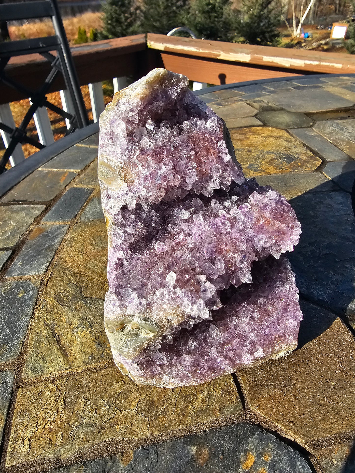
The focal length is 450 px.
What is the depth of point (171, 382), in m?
0.774
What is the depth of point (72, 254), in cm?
101.7
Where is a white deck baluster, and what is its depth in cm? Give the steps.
Location: (43, 126)
Opposite edges: (30, 99), (48, 144)
Size in pixels = sqrt((48 - 30)**2 + (144 - 99)**2) = 48 px
Real size ~ 22.0 cm
Distance = focal length * real size / size in pixels = 450 * 22.0 / 48 = 206.2 cm
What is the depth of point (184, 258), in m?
0.735
